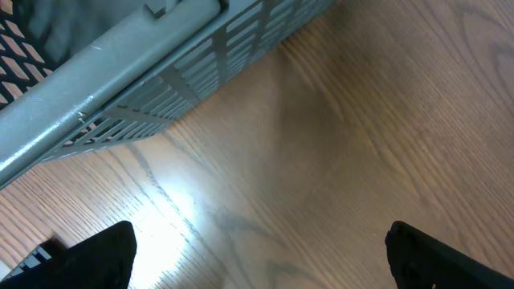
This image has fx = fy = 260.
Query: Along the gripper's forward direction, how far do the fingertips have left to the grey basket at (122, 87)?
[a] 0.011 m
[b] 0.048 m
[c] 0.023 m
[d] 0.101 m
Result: [a] 0.011 m
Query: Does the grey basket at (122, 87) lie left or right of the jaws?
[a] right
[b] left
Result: [b] left
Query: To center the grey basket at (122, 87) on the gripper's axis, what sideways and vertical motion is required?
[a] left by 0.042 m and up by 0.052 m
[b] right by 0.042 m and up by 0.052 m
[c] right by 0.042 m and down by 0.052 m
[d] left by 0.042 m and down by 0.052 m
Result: [a] left by 0.042 m and up by 0.052 m
